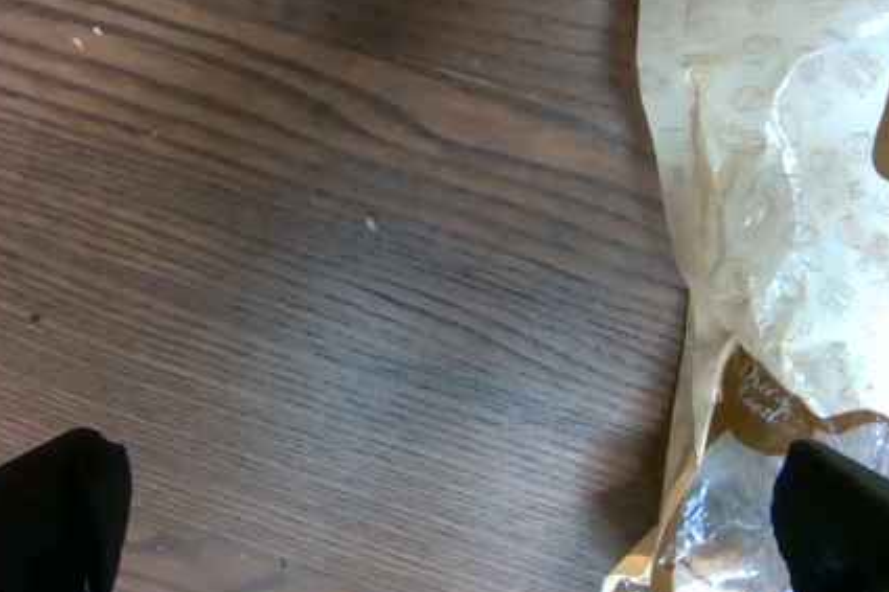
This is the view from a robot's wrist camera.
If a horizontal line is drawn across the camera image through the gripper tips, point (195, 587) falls below it.
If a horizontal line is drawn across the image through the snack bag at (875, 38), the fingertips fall below it.
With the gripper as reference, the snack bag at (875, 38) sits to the right.
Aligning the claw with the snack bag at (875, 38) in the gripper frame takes 72 millimetres right and 52 millimetres up.
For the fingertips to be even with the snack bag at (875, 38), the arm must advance 44 millimetres.
